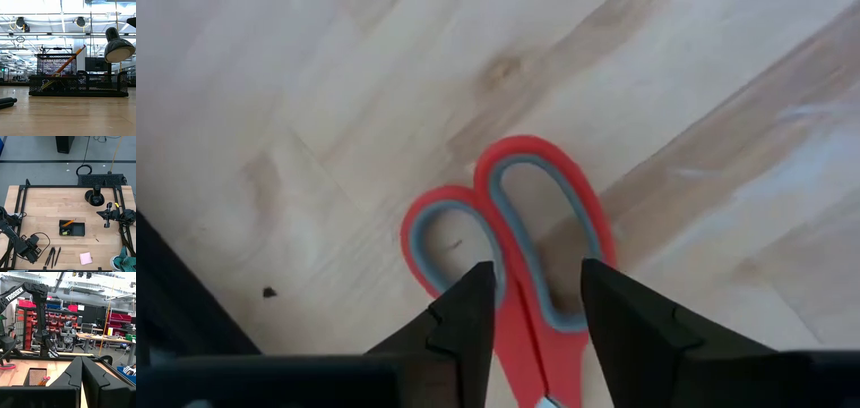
The red-handled scissors at (516, 243) sits 23 millimetres from the gripper's fingertips.
